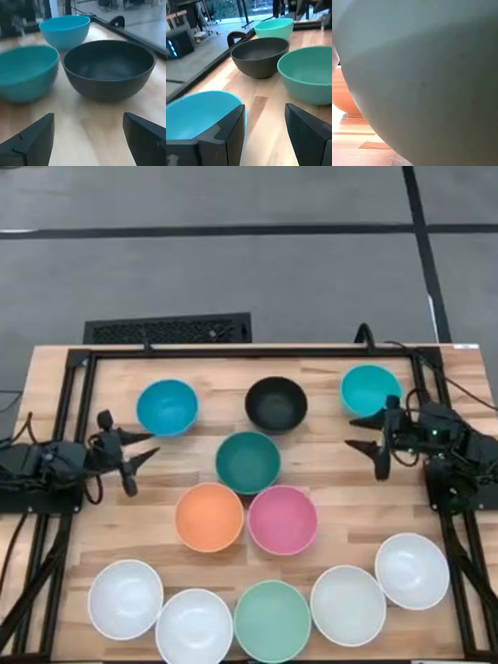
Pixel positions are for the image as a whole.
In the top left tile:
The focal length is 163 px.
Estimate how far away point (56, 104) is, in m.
0.30
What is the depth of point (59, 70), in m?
0.40
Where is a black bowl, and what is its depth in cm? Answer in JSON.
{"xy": [110, 67], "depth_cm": 33.2}
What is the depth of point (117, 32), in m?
0.55
